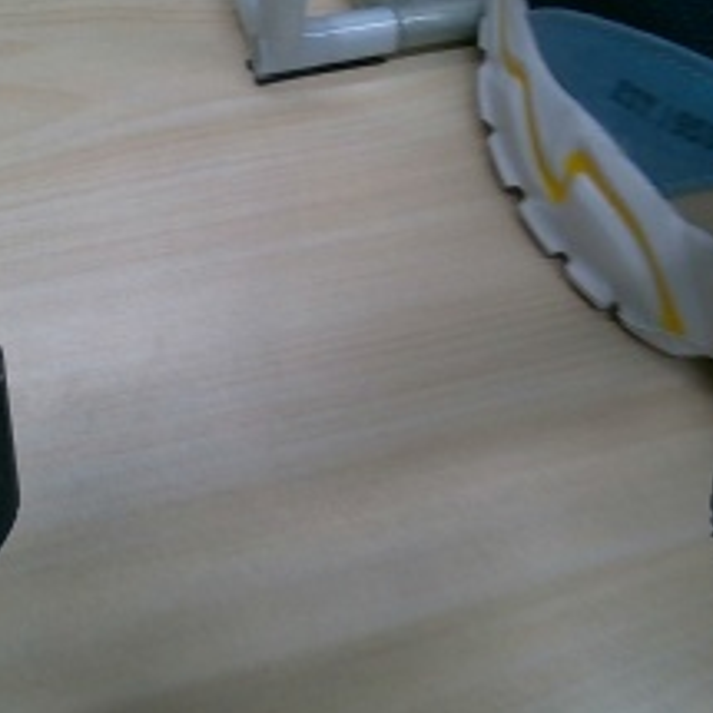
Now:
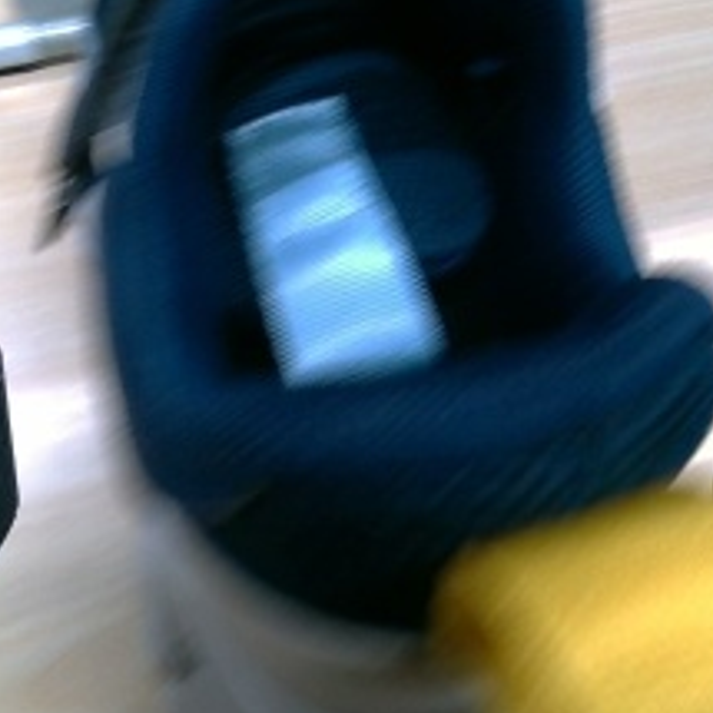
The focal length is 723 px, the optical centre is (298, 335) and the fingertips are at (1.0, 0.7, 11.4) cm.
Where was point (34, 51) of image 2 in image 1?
[392, 41]
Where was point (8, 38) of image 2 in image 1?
[369, 25]
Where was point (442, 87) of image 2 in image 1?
out of view
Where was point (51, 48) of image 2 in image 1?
[408, 38]
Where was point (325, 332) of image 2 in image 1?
out of view
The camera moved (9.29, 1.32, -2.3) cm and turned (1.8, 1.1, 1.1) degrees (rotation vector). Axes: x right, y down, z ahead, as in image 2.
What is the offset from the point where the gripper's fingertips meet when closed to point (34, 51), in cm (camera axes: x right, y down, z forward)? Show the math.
In image 1: (392, 41)
Lens distortion: small
With the camera's turn undone = (392, 41) rotated by (-1.8, -1.1, -1.1) degrees = (372, 66)
Shift in x = 372 - 34 = 338 px
Pixels from centre = 372 - 298 = 74 px
Depth = (focal length · move right - pixels from centre · move ahead) / shift = (723 · 9.29 - 74 · (-2.3)) / 338 = (6716.67 - (-170.2)) / 338 = 6886.87 / 338 = 20.4 cm
Right of the camera = (x - centre x) · depth / focal length = (34 - 298) · 20.4 / 723 = -7.4 cm
Down from the camera = (y - centre y) · depth / focal length = (51 - 335) · 20.4 / 723 = -8.0 cm
Offset = (right, down, depth) - fingertips = (-7.4, -8.0, 20.4) - (1.0, 0.7, 11.4) = (-8.4, -8.7, 9.0) cm
Would closing now pinch that exact spot? no
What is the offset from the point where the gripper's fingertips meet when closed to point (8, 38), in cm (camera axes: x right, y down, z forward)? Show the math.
In image 1: (369, 25)
Lens distortion: small
With the camera's turn undone = (369, 25) rotated by (-1.8, -1.1, -1.1) degrees = (349, 51)
Shift in x = 349 - 8 = 341 px
Pixels from centre = 349 - 298 = 51 px
Depth = (focal length · move right - pixels from centre · move ahead) / shift = (723 · 9.29 - 51 · (-2.3)) / 341 = (6716.67 - (-117.3)) / 341 = 6833.97 / 341 = 20.0 cm
Right of the camera ≈ -8.2 cm
Down from the camera ≈ -8.4 cm
Offset = (right, down, depth) - fingertips = (-8.2, -8.4, 20.0) - (1.0, 0.7, 11.4) = (-9.2, -9.1, 8.6) cm
Would closing now pinch that exact spot? no
